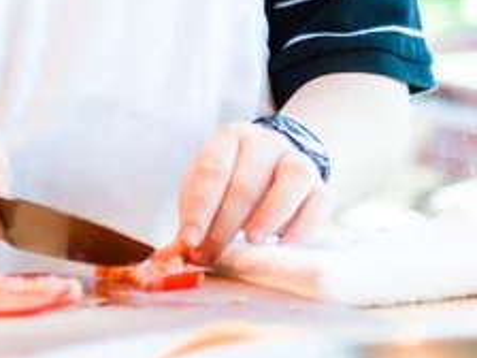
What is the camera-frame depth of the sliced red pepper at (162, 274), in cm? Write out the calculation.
Edges: (130, 278), (203, 270)
Actual size across the view ~ 3.6 cm
Apparent size = sqrt((203 - 130)**2 + (278 - 270)**2) = 73 px
Focal length ~ 3170 px
Depth = focal length * actual size / apparent size = 3170 * 3.6 / 73 = 156.3 cm
